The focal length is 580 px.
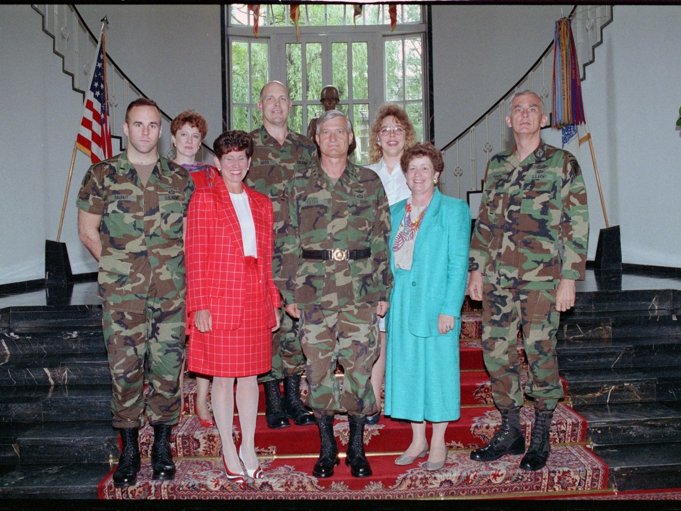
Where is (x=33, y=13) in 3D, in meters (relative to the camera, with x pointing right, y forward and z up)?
(-2.73, 5.24, 2.15)

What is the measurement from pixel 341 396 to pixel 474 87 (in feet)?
21.2

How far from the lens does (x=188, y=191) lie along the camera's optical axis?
2672 millimetres

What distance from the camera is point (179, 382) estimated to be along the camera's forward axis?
2.66 metres

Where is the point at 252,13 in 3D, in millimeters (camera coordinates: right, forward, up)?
(-1231, 8138, 3369)

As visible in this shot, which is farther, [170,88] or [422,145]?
[170,88]

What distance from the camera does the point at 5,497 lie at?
2702 mm

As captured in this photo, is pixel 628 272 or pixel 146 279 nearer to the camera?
pixel 146 279

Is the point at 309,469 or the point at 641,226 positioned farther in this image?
the point at 641,226

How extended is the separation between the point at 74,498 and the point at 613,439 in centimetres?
263

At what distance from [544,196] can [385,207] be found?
719 mm

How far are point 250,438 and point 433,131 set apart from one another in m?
6.51

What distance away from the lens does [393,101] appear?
841 cm

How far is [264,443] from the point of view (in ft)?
9.38

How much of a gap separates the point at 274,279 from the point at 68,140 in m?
4.12

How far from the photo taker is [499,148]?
7655 mm

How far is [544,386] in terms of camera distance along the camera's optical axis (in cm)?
263

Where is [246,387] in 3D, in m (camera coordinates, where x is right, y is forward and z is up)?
(-0.41, 2.56, -0.58)

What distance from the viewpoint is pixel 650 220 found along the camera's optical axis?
5457 millimetres

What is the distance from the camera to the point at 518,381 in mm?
2686

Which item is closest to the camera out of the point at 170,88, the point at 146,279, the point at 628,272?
the point at 146,279

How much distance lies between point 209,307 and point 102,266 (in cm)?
50

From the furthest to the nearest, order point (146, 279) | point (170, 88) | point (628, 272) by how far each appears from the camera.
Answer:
point (170, 88) → point (628, 272) → point (146, 279)
